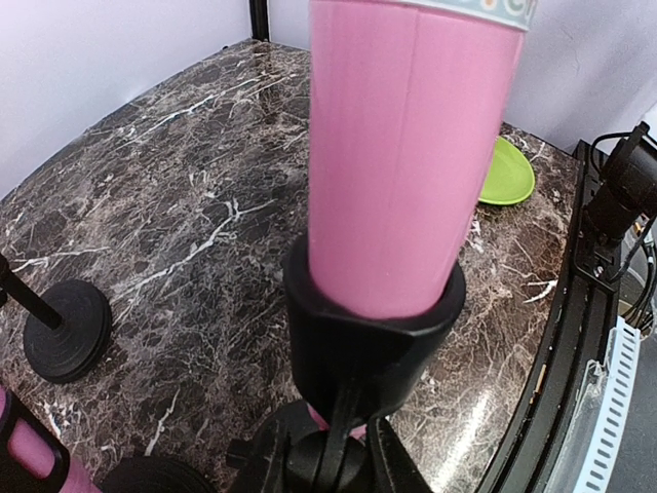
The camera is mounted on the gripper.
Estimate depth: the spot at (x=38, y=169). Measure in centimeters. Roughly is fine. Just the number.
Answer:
43
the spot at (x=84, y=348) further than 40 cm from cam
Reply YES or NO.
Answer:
NO
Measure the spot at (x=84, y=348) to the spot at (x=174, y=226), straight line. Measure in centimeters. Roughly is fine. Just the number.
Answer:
16
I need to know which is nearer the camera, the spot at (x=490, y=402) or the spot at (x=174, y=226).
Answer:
spot at (x=490, y=402)
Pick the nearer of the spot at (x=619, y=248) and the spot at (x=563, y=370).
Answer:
spot at (x=563, y=370)
